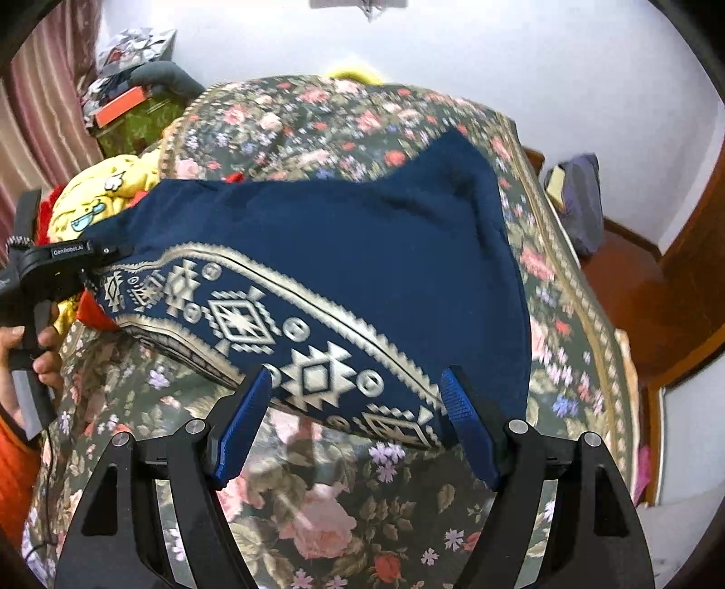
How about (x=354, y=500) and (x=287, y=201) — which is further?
(x=287, y=201)

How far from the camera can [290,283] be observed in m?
0.160

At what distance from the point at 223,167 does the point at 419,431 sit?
49.1 cm

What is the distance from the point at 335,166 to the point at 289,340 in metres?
0.276

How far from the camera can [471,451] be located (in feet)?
0.242

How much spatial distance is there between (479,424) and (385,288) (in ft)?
0.356

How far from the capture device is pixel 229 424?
7.3 cm

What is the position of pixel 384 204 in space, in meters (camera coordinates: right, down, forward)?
(0.021, -0.068, 0.192)

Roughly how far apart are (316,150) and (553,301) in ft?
1.299

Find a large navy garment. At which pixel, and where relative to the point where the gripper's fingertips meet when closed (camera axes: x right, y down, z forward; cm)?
[353, 253], offset (-0.1, -6.5, 4.8)

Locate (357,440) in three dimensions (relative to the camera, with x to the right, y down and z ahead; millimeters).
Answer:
(2, 86, 155)

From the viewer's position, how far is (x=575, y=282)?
265mm

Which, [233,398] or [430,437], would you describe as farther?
[430,437]

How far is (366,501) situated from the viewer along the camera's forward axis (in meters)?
0.132

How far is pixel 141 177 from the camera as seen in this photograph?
0.381 meters

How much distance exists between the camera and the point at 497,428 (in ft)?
0.228

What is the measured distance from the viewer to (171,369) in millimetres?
183

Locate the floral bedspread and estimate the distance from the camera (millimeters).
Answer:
(317, 507), 126 millimeters

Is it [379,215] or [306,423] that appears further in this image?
[379,215]
